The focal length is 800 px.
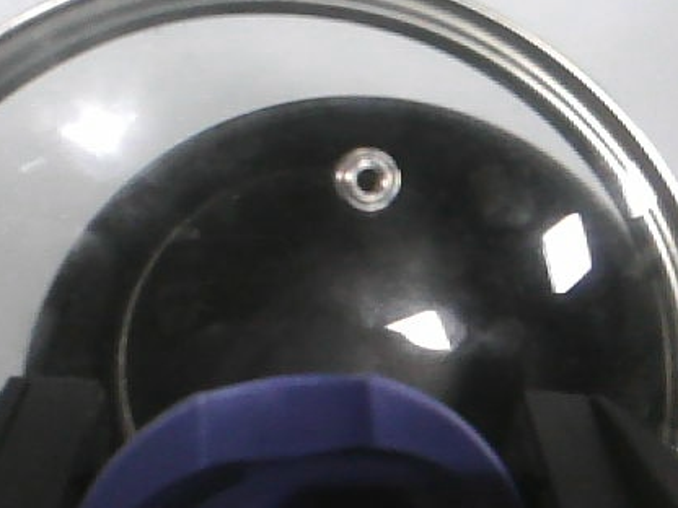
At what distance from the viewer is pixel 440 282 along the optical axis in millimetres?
200

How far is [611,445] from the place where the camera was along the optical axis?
0.323 ft

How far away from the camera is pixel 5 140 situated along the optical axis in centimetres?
27.3

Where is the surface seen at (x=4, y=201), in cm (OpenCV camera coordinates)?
(-11.7, -1.8, 27.6)

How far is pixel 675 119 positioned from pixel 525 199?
0.453 ft

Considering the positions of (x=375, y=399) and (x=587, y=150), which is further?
(x=587, y=150)

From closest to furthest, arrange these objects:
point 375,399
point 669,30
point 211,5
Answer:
point 375,399 < point 211,5 < point 669,30

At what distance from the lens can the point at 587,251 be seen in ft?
0.62

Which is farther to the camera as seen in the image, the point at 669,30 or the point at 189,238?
the point at 669,30

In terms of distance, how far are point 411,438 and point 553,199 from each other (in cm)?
11.5

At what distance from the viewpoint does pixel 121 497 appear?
0.09 meters

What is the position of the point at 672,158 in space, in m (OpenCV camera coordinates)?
(0.123, -0.035, 0.303)

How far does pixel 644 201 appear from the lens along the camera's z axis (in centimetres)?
18.4

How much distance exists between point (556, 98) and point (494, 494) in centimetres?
11.4

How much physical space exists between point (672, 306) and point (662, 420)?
0.085 feet

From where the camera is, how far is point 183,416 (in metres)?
0.09

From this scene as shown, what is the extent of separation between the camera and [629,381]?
0.19 meters

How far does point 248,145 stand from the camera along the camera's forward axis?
19.3 cm

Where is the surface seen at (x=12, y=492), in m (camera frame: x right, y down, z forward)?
(-0.035, 0.026, 0.085)

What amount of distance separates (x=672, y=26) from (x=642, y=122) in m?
0.04

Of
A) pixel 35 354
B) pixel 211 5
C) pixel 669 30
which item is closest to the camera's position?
pixel 211 5

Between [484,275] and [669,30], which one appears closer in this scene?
[484,275]

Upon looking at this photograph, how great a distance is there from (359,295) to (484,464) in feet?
0.35
